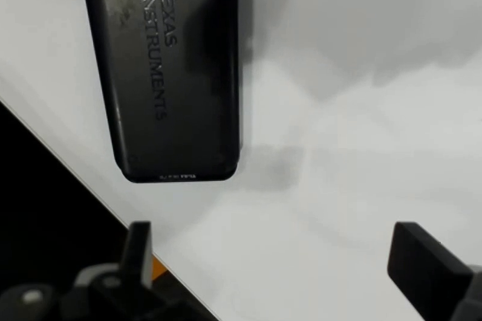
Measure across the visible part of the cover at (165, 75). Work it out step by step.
Physical span ≈ 8.4 cm
Endpoints: (100, 76), (239, 74)
Span in the image = √((239 − 100)² + (76 − 74)²) = 139 px
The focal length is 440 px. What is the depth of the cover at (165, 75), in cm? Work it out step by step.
Depth = focal length × physical span ÷ span in the image = 440 × 8.4 ÷ 139 = 26.6 cm
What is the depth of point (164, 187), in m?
0.335
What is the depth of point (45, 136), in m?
0.313
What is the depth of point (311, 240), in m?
0.358
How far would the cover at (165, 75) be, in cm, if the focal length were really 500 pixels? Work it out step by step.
Depth = focal length × physical span ÷ span in the image = 500 × 8.4 ÷ 139 = 30.2 cm
